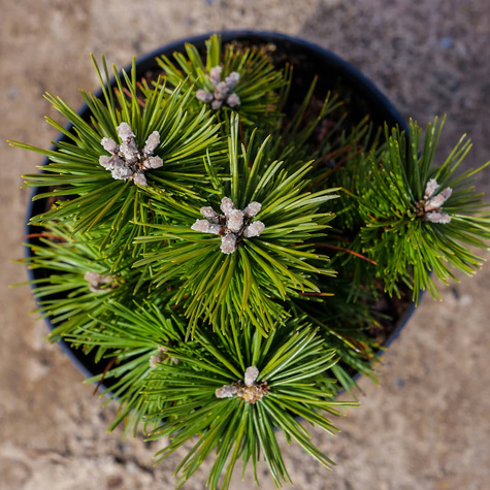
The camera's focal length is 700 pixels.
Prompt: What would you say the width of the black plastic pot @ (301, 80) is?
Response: About 0.198 m.

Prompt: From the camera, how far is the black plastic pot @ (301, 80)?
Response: About 0.398 m.

